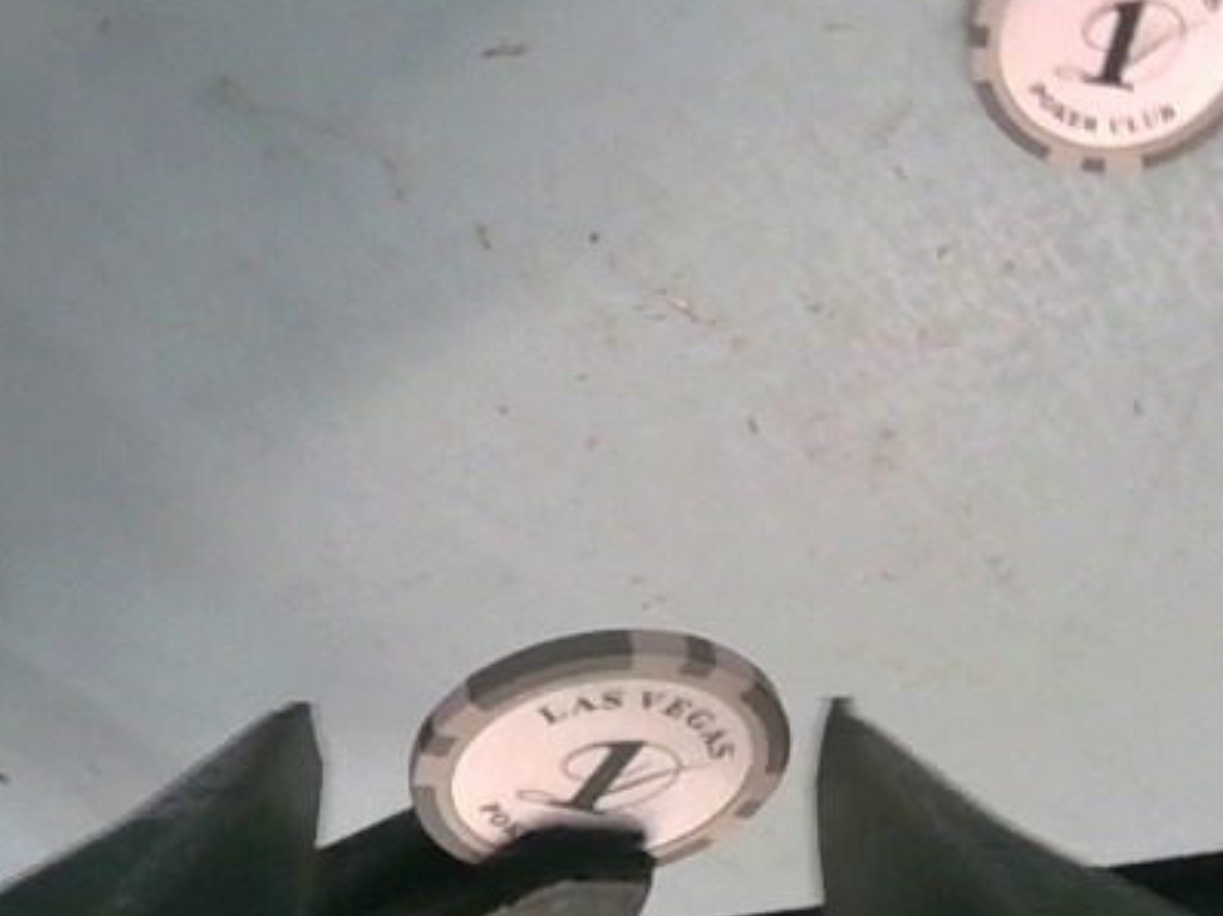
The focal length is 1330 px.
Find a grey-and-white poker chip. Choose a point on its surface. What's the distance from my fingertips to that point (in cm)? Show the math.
Where the fingertips would meet: pixel (565, 744), depth ~ 14.9 cm
Grey-and-white poker chip: pixel (619, 730), depth ~ 13.5 cm
Ahead = object depth - fingertip depth = 13.5 - 14.9 = -1.4 cm
Right of the fingertips ~ 0.6 cm
Down from the fingertips ~ -0.3 cm
Total distance = sqrt(ahead**2 + right**2 + down**2) = sqrt((-1.4)**2 + 0.6**2 + (-0.3)**2) = 1.6 cm
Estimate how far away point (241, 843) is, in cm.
10.7
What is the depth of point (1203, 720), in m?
0.281
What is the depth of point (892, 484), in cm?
25.9
